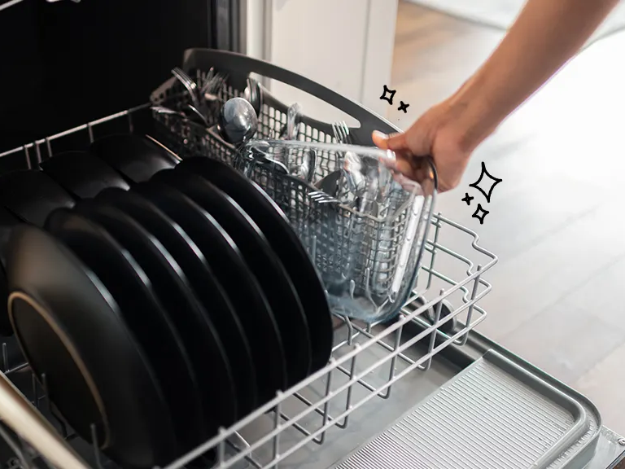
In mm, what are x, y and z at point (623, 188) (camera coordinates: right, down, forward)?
(662, -98, 1684)

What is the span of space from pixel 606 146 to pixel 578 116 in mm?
191

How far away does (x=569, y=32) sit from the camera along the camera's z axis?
2.11 ft

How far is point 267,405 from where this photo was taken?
610 mm

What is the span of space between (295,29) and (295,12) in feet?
0.09

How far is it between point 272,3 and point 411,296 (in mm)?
402

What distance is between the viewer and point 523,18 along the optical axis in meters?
0.66

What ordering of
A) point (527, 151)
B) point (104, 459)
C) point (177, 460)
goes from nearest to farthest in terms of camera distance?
1. point (177, 460)
2. point (104, 459)
3. point (527, 151)

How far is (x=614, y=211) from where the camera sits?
1.60 meters

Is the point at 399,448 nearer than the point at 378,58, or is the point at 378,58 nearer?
the point at 399,448

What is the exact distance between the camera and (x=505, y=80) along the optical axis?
27.1 inches

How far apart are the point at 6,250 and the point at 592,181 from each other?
134cm

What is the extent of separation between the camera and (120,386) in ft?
1.93

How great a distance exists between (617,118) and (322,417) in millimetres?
1523

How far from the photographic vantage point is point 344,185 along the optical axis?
0.82 metres

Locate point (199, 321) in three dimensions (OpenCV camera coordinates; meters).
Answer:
(-0.09, 0.07, 0.61)

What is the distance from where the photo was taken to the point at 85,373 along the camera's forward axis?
0.60m

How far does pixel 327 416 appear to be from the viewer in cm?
74

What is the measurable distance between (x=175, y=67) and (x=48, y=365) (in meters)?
0.51

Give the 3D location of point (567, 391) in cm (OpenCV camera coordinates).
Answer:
(28, 17, 86)

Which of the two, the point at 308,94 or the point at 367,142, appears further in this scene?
the point at 308,94

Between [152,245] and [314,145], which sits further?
[314,145]

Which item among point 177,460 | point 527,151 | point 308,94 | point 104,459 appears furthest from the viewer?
point 527,151
